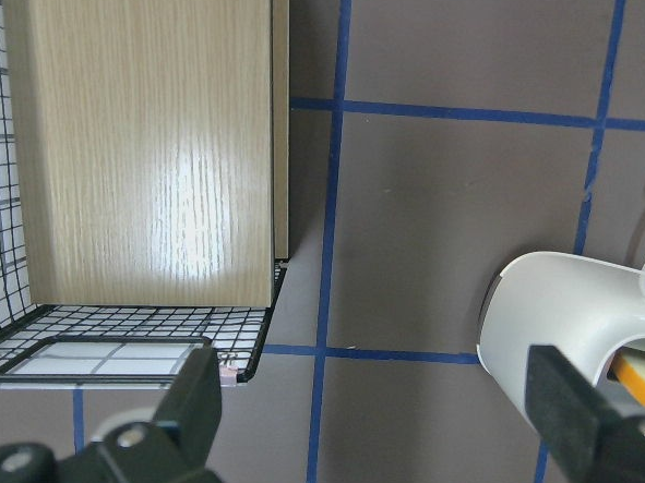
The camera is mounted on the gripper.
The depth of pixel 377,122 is 18.6 in.
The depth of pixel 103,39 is 14.0 in.
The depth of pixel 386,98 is 18.4 in.
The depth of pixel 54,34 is 14.0 in.
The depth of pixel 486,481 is 20.4 in.
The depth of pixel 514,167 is 18.8 in.
